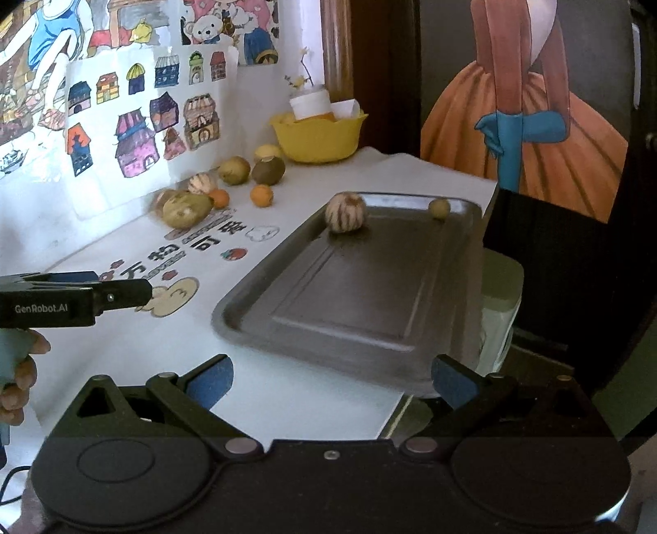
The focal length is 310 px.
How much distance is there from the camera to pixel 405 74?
0.701 metres

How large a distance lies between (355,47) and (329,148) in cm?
29.1

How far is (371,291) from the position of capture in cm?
27.0

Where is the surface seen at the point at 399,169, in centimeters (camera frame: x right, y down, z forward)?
(13.2, -22.4, 56.4)

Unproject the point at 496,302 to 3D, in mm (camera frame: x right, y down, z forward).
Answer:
(384, 45, 645)

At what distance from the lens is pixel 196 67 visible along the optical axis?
0.418 metres

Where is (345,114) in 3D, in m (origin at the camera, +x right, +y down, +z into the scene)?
(0.029, -0.355, 0.579)

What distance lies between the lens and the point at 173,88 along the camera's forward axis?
402 millimetres

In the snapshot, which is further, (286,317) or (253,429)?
(286,317)

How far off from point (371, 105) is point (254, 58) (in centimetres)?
32.7

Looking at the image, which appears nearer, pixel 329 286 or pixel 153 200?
pixel 329 286

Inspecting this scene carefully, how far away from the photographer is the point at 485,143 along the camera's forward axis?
0.692 meters

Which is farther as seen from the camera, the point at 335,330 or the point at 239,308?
the point at 239,308

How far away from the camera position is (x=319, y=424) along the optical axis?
17.4 cm

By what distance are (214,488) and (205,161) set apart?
596mm

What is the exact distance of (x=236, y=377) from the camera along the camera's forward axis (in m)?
0.204

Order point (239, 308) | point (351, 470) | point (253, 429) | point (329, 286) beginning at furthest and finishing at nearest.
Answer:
point (329, 286)
point (239, 308)
point (253, 429)
point (351, 470)

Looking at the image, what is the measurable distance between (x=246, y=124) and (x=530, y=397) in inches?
26.37

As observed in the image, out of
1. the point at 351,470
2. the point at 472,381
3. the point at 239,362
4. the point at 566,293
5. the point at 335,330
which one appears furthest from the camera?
the point at 566,293

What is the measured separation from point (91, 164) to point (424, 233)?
0.497m

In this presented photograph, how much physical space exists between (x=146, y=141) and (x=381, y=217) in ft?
1.328

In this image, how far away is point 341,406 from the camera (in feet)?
0.603

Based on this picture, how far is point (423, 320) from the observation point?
232 millimetres
